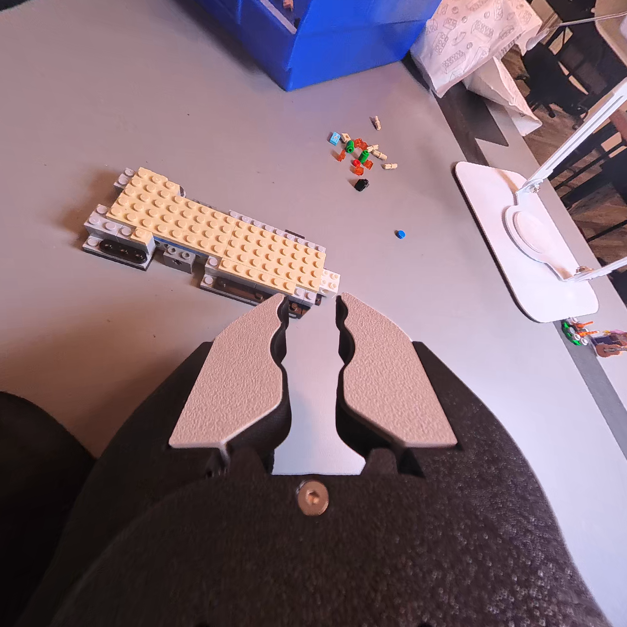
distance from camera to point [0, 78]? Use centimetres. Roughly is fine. 17 centimetres
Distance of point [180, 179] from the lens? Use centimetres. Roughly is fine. 19 centimetres
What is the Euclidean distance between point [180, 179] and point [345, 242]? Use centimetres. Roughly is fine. 14 centimetres
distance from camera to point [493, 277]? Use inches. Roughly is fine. 11 inches
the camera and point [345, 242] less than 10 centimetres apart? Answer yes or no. no
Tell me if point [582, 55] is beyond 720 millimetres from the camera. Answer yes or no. yes
